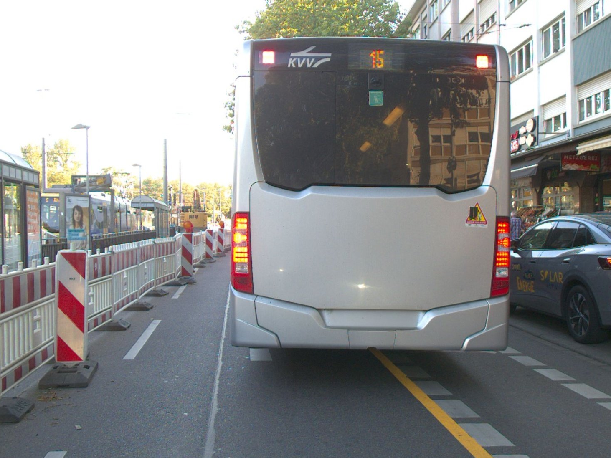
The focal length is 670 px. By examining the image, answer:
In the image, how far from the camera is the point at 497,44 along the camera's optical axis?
5.98 m

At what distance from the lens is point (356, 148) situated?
5.84m

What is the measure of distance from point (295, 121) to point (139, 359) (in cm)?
323

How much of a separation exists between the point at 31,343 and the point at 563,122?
2231cm

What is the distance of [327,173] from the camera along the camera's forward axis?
5.86 meters

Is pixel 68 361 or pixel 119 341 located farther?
pixel 119 341

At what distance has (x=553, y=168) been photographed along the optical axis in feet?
80.8

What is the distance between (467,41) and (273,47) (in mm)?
1726

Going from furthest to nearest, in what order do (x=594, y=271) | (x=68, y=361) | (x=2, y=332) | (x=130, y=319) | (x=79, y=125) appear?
(x=79, y=125) > (x=130, y=319) > (x=594, y=271) > (x=68, y=361) > (x=2, y=332)

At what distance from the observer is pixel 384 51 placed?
593cm

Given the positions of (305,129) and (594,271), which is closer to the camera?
(305,129)

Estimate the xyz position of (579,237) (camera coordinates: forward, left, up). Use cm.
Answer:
(896, -364, -11)

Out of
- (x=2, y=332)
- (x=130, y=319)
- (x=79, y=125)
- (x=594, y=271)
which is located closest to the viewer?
(x=2, y=332)

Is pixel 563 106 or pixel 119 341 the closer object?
pixel 119 341

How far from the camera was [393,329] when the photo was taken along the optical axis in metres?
5.79

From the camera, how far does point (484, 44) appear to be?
6029mm

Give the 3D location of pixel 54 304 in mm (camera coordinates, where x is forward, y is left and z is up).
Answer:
(6790, 2526, -723)

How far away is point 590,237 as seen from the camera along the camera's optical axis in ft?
29.2

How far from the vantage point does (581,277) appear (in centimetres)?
874

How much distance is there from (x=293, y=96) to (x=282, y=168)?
1.95 ft

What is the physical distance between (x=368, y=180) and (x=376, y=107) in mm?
605

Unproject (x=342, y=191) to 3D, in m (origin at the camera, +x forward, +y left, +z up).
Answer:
(5.83, -0.32, 0.31)

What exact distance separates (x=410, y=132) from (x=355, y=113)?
19.9 inches
